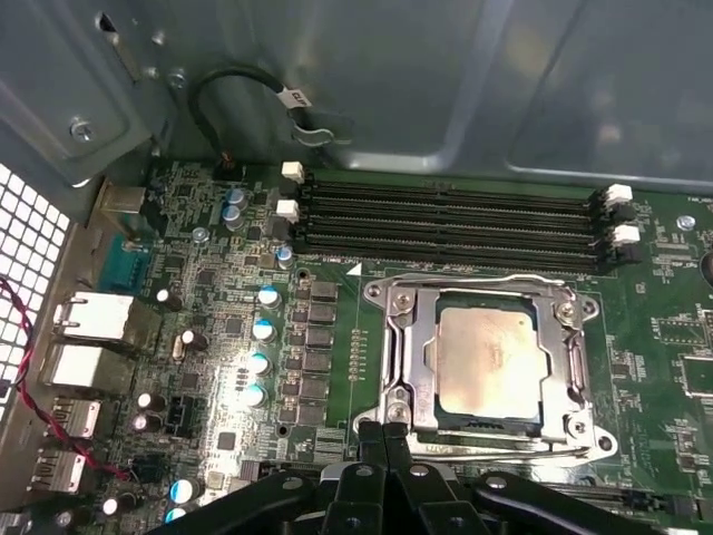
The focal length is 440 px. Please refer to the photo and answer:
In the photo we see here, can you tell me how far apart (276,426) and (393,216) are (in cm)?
10.4

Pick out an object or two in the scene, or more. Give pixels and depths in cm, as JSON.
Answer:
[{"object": "silvery cpu cover", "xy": [574, 361], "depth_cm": 17.8}]

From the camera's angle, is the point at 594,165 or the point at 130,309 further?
the point at 594,165

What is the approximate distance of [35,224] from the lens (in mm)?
148

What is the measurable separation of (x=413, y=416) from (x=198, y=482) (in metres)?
0.085

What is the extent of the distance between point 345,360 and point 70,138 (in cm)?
12.7

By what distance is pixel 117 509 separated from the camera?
0.502 ft

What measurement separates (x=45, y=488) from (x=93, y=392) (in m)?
0.034

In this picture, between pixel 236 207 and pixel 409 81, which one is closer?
pixel 409 81

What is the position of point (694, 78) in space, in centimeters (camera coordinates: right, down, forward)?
(12.0, -6.8, 15.4)

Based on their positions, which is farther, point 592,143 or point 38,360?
point 592,143

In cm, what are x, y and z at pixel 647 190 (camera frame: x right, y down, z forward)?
(14.4, -4.0, 21.4)

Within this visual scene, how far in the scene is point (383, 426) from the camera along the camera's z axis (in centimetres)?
15.0

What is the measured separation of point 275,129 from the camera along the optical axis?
0.198 meters

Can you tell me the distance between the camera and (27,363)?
0.480 feet

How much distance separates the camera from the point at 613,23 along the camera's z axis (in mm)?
138

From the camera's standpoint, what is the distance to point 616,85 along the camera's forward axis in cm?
16.0

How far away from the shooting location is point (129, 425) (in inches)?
6.76
